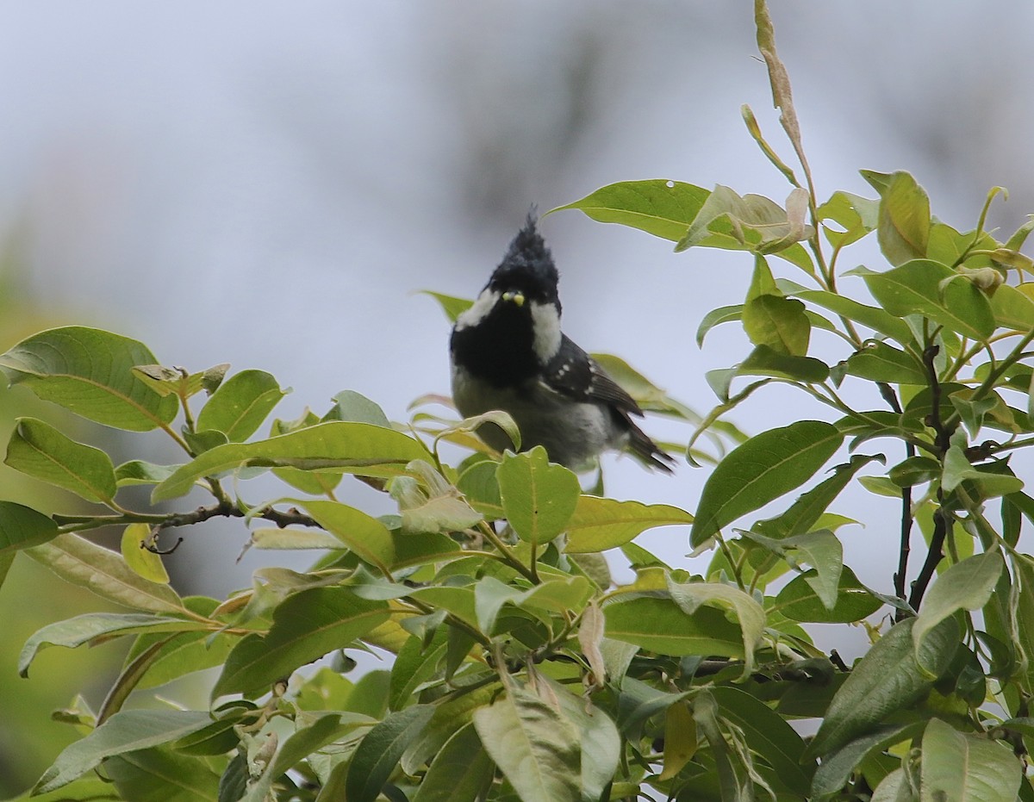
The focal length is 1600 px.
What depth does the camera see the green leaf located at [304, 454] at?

That's 46.9cm.

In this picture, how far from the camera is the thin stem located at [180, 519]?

50.6cm.

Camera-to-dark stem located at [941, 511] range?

Estimated at 48.0cm.

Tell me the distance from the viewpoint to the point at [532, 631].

Close to 47.1cm.

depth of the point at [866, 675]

46.1cm, roughly.

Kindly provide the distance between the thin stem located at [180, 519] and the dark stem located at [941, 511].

About 23.5cm, straight-line.

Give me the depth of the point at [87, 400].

About 50.5cm.

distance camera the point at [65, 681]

Around 73.6cm.

